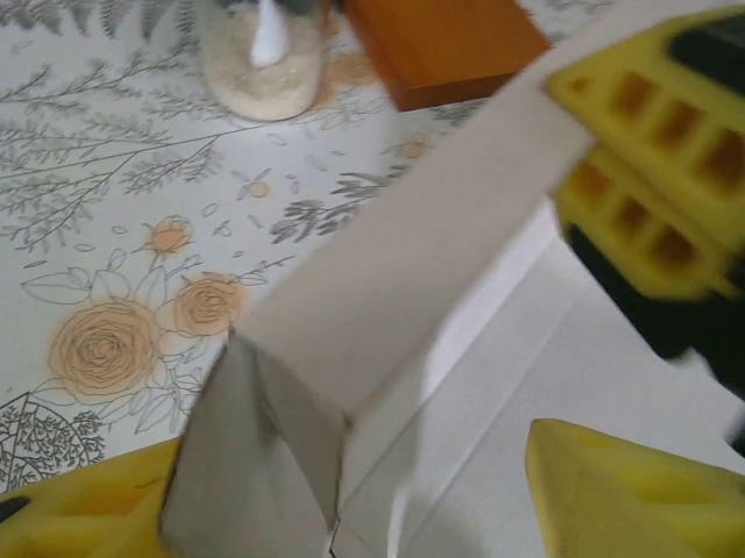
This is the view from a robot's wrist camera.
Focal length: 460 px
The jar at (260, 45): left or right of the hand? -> left
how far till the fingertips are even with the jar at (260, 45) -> approx. 182 millimetres
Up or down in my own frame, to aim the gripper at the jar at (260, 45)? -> up
